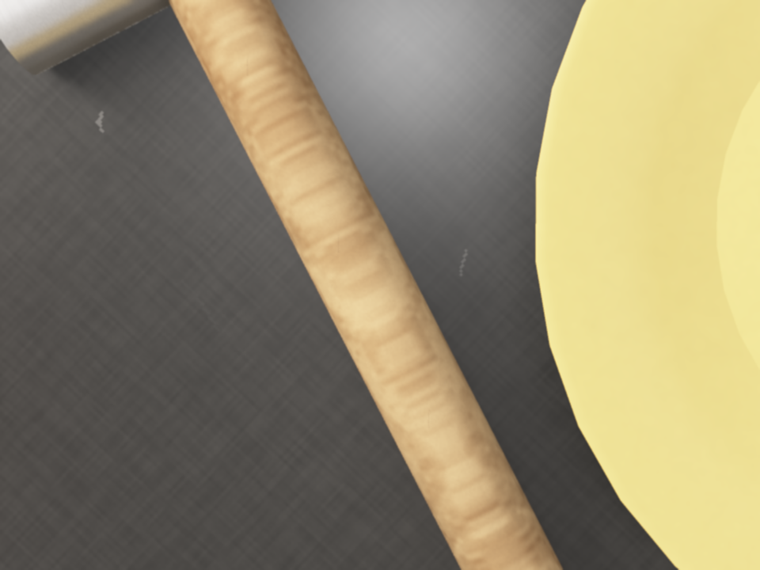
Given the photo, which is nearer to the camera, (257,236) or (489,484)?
(489,484)

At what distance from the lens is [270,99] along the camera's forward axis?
0.751 feet

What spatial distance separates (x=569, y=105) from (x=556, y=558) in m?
0.123

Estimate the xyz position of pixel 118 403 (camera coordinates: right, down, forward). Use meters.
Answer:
(-0.076, 0.034, 0.256)

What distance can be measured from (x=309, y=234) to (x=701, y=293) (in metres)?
0.112

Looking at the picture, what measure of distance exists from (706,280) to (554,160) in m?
0.059

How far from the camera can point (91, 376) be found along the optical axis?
25.6cm

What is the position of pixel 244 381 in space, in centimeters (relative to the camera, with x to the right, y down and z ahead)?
(-3.9, 2.8, 25.6)

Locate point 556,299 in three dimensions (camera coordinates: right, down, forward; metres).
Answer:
(0.046, 0.004, 0.232)

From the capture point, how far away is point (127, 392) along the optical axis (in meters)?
0.256

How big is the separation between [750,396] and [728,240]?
4.5 cm

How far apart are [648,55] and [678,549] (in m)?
0.133

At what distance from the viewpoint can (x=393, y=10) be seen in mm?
254

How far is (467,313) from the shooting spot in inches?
10.06

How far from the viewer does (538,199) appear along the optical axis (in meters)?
0.232

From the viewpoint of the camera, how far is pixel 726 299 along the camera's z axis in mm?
251

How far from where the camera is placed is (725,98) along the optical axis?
0.248 meters

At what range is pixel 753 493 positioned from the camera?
24.4 centimetres

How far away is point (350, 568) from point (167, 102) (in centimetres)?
14.5
